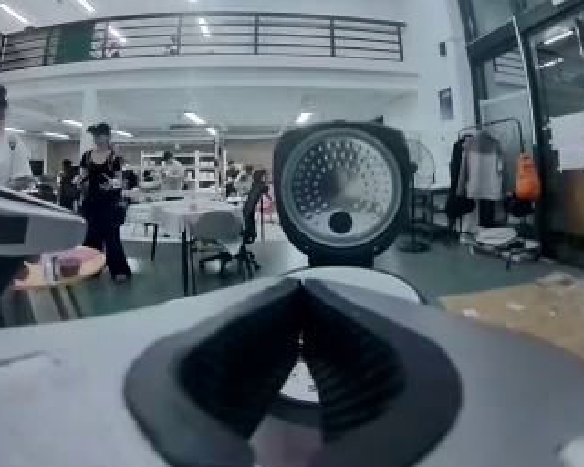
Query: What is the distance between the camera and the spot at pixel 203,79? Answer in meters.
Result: 3.44 m.
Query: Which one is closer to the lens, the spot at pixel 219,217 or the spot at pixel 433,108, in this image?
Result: The spot at pixel 219,217.
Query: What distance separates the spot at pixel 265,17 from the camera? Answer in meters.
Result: 3.49 m.
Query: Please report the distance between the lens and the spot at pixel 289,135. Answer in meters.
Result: 0.49 m.
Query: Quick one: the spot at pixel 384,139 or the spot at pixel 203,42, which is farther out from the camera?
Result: The spot at pixel 203,42.
